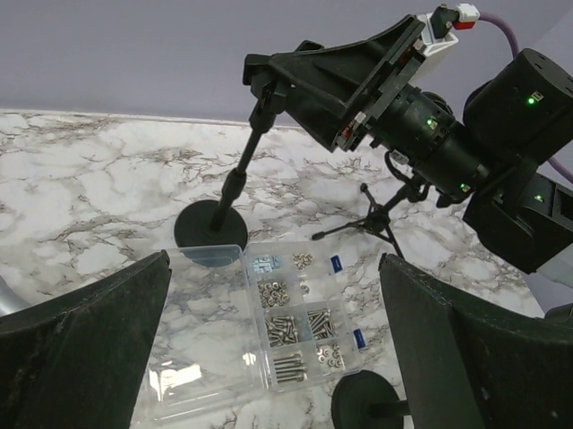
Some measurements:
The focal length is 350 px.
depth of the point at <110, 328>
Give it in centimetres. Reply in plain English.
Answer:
The depth of the point at <110, 328> is 10.1cm.
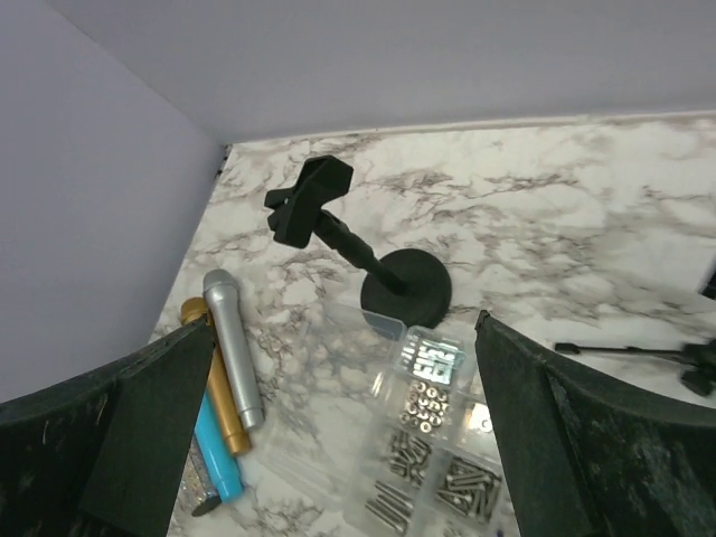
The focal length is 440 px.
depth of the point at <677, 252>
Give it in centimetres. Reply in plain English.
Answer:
The depth of the point at <677, 252> is 39.8cm.
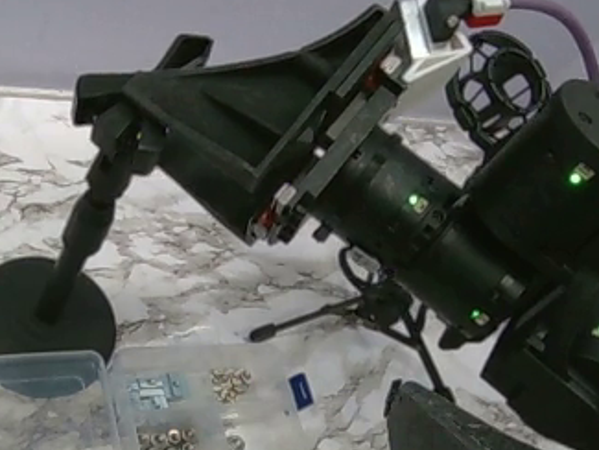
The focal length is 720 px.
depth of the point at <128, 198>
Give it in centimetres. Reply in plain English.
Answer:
The depth of the point at <128, 198> is 61.7cm.
